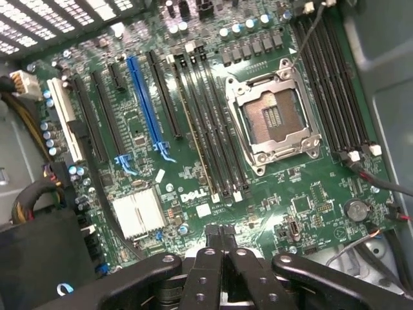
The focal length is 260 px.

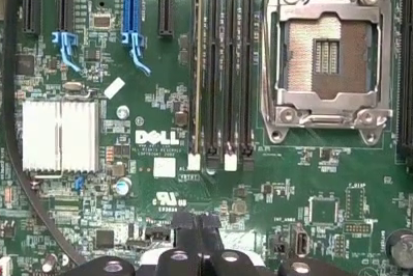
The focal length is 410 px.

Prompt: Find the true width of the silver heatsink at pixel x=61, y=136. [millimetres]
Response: 46 millimeters

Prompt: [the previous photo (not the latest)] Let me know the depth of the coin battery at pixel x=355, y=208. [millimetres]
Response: 249 millimeters

